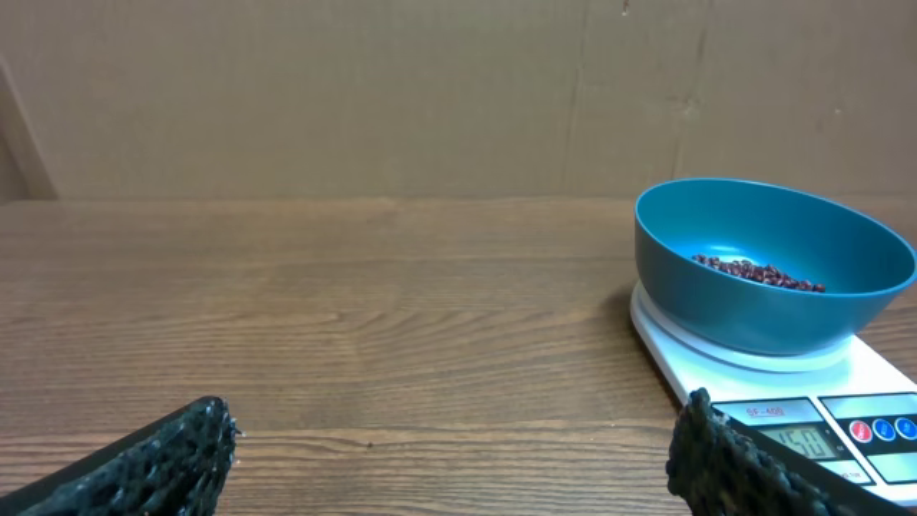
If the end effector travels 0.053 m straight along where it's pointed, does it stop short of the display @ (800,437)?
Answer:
Yes
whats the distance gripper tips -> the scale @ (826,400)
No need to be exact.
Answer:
0.30 m
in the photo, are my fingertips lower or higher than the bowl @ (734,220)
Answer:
Lower
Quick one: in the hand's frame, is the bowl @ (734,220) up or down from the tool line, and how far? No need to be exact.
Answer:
0.07 m down
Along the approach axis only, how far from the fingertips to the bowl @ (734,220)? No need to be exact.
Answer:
0.29 m
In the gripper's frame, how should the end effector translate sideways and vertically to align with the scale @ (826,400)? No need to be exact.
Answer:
0.23 m right / 0.13 m down
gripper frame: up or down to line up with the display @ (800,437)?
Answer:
Down
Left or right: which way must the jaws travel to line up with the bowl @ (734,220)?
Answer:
Right
